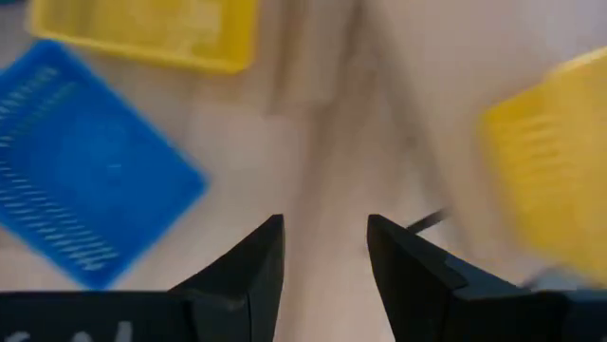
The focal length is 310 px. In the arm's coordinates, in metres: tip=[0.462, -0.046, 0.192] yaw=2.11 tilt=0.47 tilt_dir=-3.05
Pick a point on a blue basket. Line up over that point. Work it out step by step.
Blue basket: pixel (100, 185)
Where the gripper would land: (269, 203)
Gap right in the image ≈ -0.150 m
Gap up in the image ≈ 0.016 m
Image right, in the arm's axes = (cos(yaw), sin(yaw)) = (cos(2.11), sin(2.11)) = (-0.513, 0.858)
Image up, in the arm's axes = (-sin(yaw), cos(yaw)) = (-0.858, -0.513)
Move = gap right × image right + gap up × image up = -0.150 × (-0.513, 0.858) + 0.016 × (-0.858, -0.513) = (0.063, -0.137) m
Goal = tip + move = (0.462, -0.046) + (0.063, -0.137) = (0.525, -0.183) m
Length of the move = √(0.063² + (-0.137)²) = 0.151 m
Already lined up (within 0.02 m)? 0.151 ≥ 0.02, so no
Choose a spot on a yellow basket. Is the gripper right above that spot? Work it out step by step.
Yellow basket: pixel (193, 33)
Where the gripper would land: (269, 203)
Gap right in the image ≈ -0.075 m
Gap up in the image ≈ 0.159 m
Image right, in the arm's axes = (cos(yaw), sin(yaw)) = (cos(2.11), sin(2.11)) = (-0.513, 0.858)
Image up, in the arm's axes = (-sin(yaw), cos(yaw)) = (-0.858, -0.513)
Move = gap right × image right + gap up × image up = -0.075 × (-0.513, 0.858) + 0.159 × (-0.858, -0.513) = (-0.098, -0.146) m
Goal = tip + move = (0.462, -0.046) + (-0.098, -0.146) = (0.364, -0.192) m
Length of the move = √((-0.098)² + (-0.146)²) = 0.176 m
Lined up (within 0.02 m)? 0.176 ≥ 0.02, so no
